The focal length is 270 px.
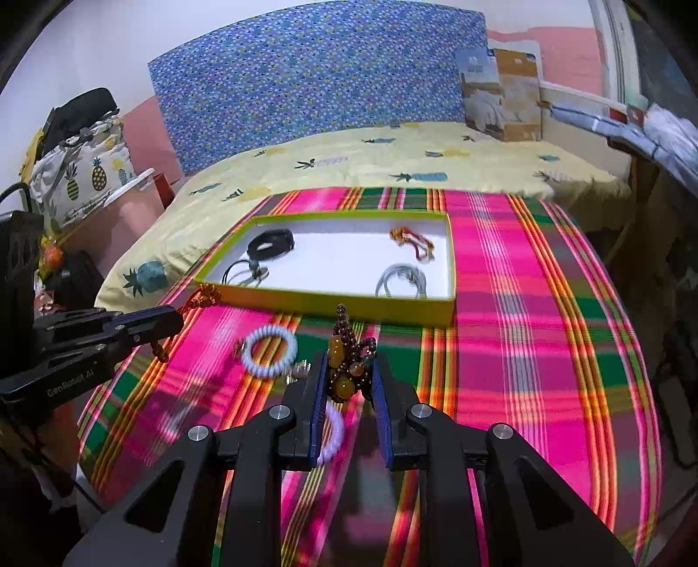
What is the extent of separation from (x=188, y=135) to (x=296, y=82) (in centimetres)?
68.0

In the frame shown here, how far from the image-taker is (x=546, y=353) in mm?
179

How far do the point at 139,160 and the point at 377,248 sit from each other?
1.595 m

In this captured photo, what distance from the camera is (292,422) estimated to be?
0.074m

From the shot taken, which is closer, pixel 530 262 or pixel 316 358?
pixel 316 358

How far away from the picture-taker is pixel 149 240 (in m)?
0.664

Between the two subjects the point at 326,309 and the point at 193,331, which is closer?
the point at 326,309

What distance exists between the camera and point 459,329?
0.709 feet

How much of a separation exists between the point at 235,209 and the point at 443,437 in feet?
2.534

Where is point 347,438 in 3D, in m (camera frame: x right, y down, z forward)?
(0.000, 0.100, 0.164)

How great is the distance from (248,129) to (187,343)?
1.405 metres

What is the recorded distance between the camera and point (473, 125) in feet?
4.044

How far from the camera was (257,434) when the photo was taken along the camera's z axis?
6.6cm

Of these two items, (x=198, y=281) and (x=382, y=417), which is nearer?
(x=382, y=417)

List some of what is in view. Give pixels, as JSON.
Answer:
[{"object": "brown beaded bracelet", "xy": [347, 367]}]

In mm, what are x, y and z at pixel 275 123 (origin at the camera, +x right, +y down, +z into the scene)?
(-395, -924, 1220)

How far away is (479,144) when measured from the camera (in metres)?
0.988

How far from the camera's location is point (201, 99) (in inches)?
40.35
